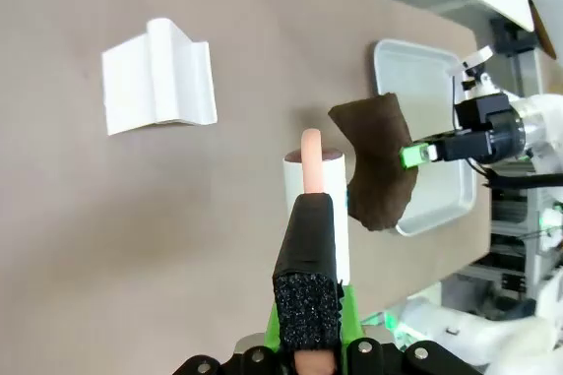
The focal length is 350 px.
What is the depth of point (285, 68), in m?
0.498
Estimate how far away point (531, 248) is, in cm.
176.3
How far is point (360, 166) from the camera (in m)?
0.426
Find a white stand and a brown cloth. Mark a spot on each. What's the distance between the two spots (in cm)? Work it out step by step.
White stand: at (156, 74), depth ~ 31.4 cm
Brown cloth: at (372, 123), depth ~ 39.7 cm
Difference in the image plane ~ 23.0 cm
Depth difference = 39.7 - 31.4 = 8.3 cm
Distance = sqrt(difference in the image plane**2 + depth difference**2) = sqrt(23.0**2 + 8.3**2) = 24.5 cm
